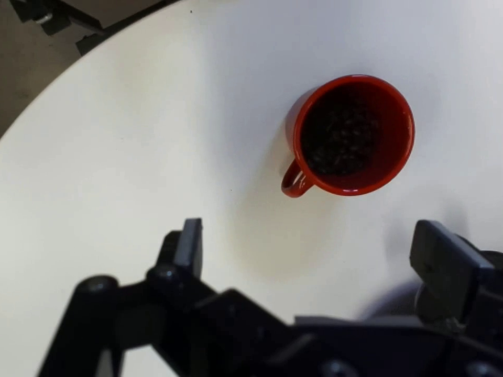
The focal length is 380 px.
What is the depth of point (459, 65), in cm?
35.6
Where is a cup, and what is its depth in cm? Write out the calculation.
Position in the image: (395, 133)
Endpoints: (346, 76), (348, 195)
Apparent size = √((348 - 346)² + (195 - 76)²) = 119 px
True size ≈ 9.1 cm
Depth = focal length · true size / apparent size = 380 · 9.1 / 119 = 29.1 cm
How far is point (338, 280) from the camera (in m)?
0.42
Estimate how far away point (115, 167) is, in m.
0.38
